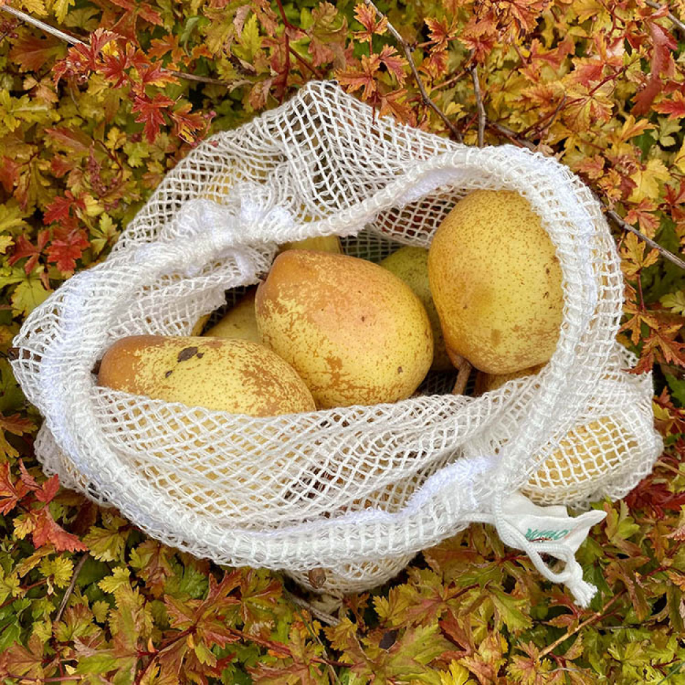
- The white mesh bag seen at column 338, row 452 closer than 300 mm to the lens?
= No.
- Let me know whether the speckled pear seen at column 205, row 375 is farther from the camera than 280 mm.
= Yes.
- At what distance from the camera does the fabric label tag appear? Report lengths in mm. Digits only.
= 471
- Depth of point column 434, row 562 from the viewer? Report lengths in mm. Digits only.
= 506
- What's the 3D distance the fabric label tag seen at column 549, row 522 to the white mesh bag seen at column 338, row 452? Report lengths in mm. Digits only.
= 97
